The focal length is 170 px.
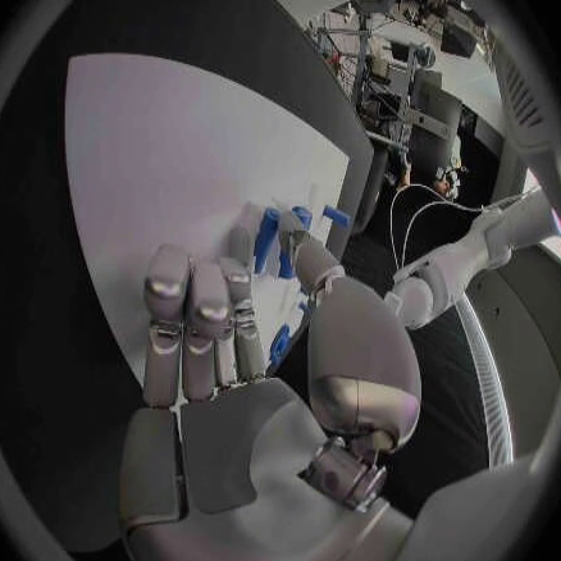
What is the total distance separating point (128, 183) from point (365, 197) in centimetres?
157.1

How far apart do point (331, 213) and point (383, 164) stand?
1343 millimetres

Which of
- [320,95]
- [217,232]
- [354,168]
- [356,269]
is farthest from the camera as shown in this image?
[356,269]

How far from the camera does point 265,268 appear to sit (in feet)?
0.63

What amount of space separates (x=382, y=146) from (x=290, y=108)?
137.1cm

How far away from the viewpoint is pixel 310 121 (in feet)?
0.50

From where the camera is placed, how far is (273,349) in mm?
339

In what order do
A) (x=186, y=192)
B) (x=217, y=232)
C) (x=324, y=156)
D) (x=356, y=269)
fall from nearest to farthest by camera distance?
(x=186, y=192) → (x=217, y=232) → (x=324, y=156) → (x=356, y=269)

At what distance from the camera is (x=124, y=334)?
76mm

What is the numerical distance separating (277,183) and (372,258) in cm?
226.2

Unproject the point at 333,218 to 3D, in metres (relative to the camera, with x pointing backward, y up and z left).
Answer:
(-0.252, 0.076, -0.082)

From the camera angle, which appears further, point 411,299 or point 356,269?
point 356,269

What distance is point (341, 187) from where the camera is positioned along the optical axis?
319 mm

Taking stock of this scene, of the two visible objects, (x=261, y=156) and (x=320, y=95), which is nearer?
(x=261, y=156)

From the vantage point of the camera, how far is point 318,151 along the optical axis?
18.5cm

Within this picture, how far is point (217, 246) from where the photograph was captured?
0.392 feet

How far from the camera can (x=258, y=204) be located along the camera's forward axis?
13.8cm

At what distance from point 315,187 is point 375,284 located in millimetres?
1727

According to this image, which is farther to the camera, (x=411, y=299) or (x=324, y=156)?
(x=411, y=299)

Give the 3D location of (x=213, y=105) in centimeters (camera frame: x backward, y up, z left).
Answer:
(-7.1, 7.8, 3.5)

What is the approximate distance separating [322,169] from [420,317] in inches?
11.64

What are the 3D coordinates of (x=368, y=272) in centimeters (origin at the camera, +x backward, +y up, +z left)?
(-180.7, 7.4, -98.8)

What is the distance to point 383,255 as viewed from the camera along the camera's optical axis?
2.21 meters
